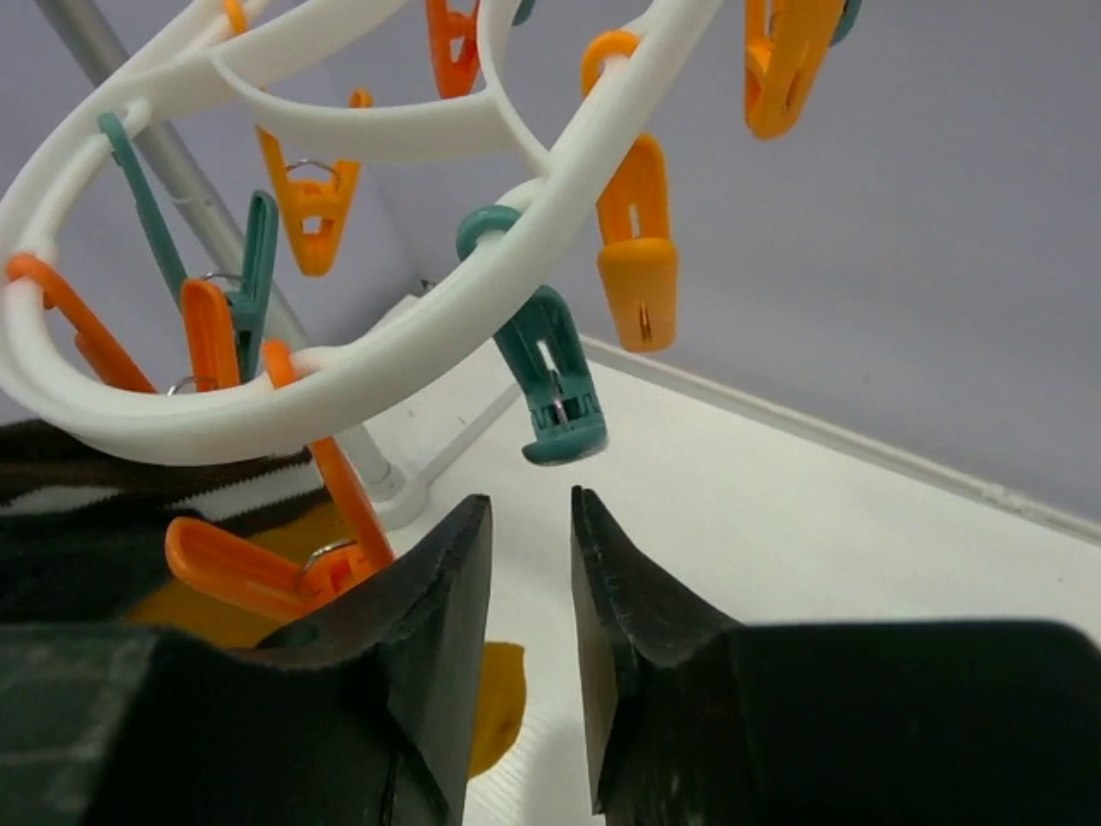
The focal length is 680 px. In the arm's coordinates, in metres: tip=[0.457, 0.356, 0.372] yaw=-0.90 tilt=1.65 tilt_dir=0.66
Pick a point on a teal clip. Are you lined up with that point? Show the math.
Teal clip: pixel (551, 384)
Going straight down, the gripper lands at: (529, 505)
Offset right in the picture ≈ 0.009 m
Offset up in the picture ≈ 0.013 m
Picture right, in the arm's axes = (cos(yaw), sin(yaw)) = (cos(-0.90), sin(-0.90)) = (0.622, -0.783)
Picture up, in the arm's axes = (-sin(yaw), cos(yaw)) = (0.783, 0.622)
Move = offset right * picture right + offset up * picture up = 0.009 * (0.622, -0.783) + 0.013 * (0.783, 0.622) = (0.016, 0.001) m
Target = tip + move = (0.457, 0.356) + (0.016, 0.001) = (0.473, 0.357) m
Distance to move = sqrt(0.016^2 + 0.001^2) = 0.016 m
Lined up (within 0.02 m)? 0.016 < 0.02, so yes
